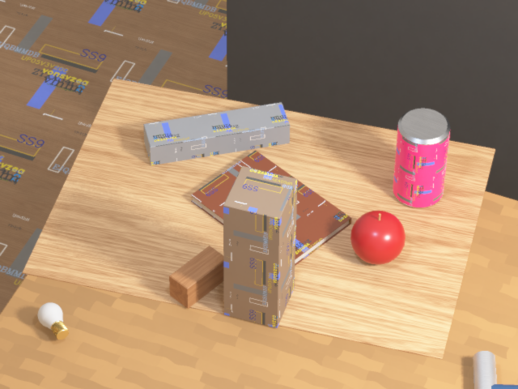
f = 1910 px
How much is the distance from pixel (91, 246) to pixel (145, 134)? In meters, please. No need to be exact.
Answer: I'd say 0.2 metres.
please estimate depth for the can at (421, 157)
In meters, please. No need to be exact.
Answer: Depth: 2.4 metres.
How far does the box at (259, 245) sit from the can at (421, 157)? In meters, please. No need to be exact.
Answer: Around 0.3 metres, point to point.
What's the depth to the box at (259, 245)? In meters, please. No need to be exact.
Answer: 2.2 metres or so.
Tell me the distance from the viewpoint to the bulb at (53, 319). In meters, please. No need to be exact.
Answer: Around 2.3 metres.
Work out how far the block at (197, 277) is from the camera's viewpoint. In meters, please. No need to be exact.
Answer: Close to 2.3 metres.
Give the depth of pixel (255, 250) relative to the camera. In meters, please. No need to be exact.
Answer: Depth: 2.2 metres.
What distance is pixel (452, 357) from the camera at? In meters, please. No need to be exact.
Answer: Somewhere near 2.3 metres.
